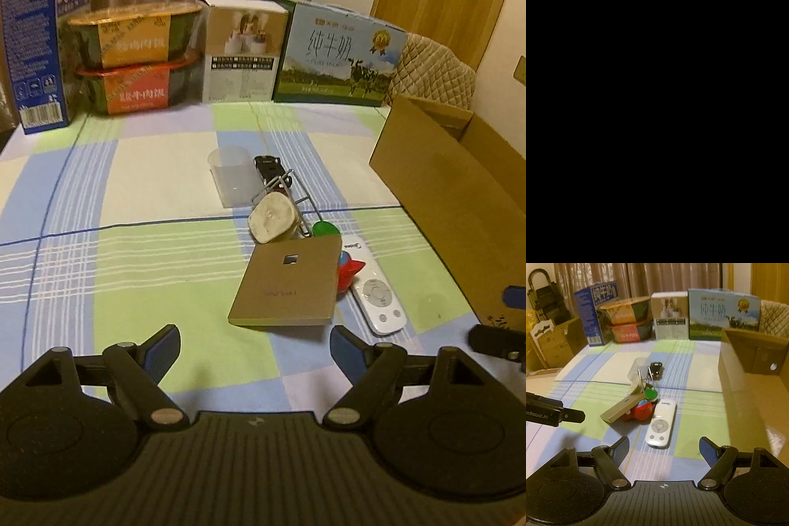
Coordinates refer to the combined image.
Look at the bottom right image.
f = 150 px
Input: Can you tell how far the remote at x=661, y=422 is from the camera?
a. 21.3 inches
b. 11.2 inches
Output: b
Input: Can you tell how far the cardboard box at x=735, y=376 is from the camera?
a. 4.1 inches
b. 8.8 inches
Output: b
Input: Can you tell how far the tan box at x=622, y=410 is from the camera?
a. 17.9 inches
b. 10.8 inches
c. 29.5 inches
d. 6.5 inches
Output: b
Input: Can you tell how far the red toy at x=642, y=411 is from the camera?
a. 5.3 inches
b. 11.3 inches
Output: b
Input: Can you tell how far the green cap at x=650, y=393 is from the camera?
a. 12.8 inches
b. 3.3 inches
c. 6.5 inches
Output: a
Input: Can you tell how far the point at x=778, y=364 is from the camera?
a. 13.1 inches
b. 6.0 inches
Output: a
